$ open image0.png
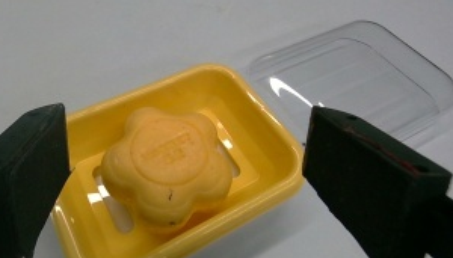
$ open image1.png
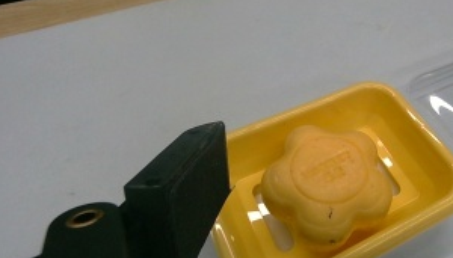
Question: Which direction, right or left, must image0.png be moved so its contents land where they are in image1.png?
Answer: Right.

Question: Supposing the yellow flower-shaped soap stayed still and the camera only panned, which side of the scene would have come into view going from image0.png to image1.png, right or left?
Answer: Left.

